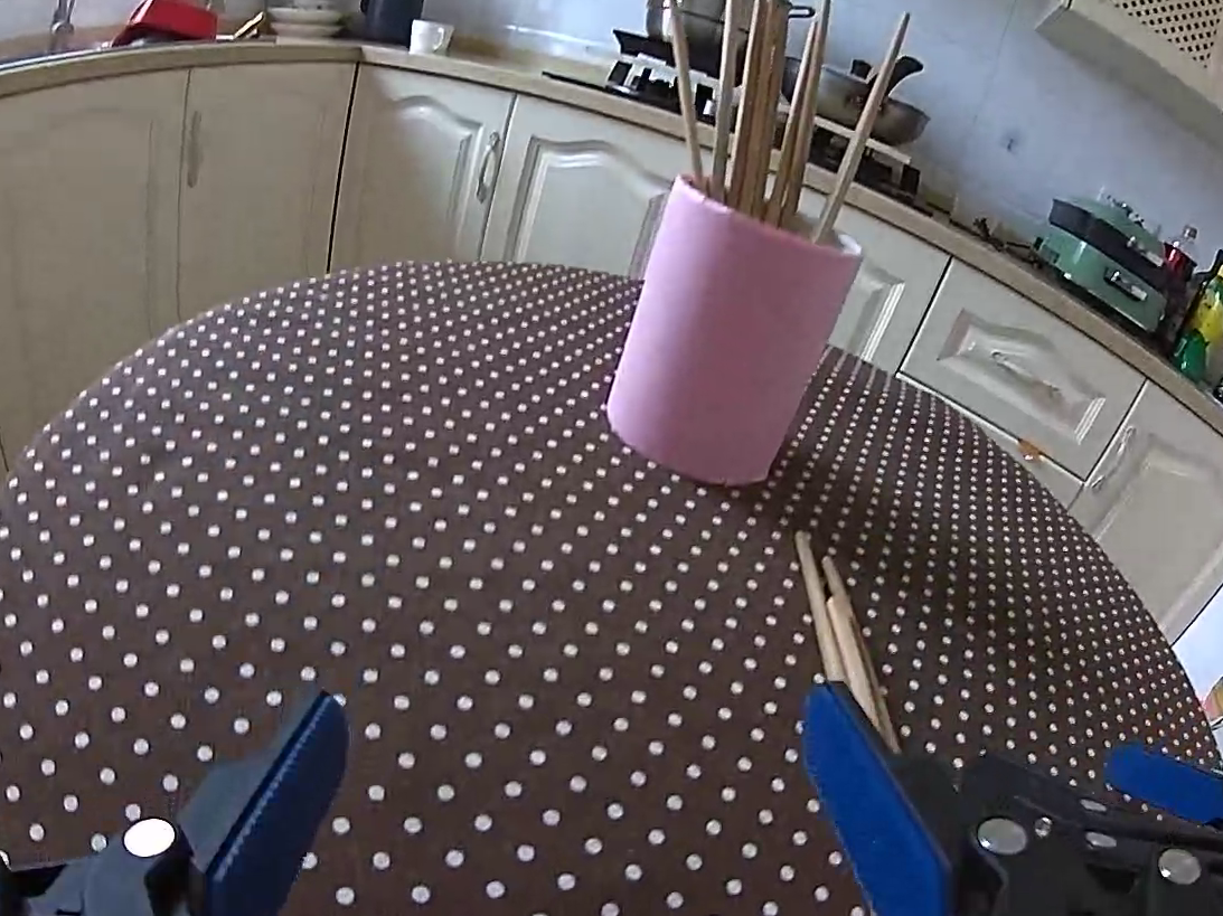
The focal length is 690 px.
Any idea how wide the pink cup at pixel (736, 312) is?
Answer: Roughly 7.5 centimeters.
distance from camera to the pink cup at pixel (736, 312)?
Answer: Roughly 24.1 centimeters.
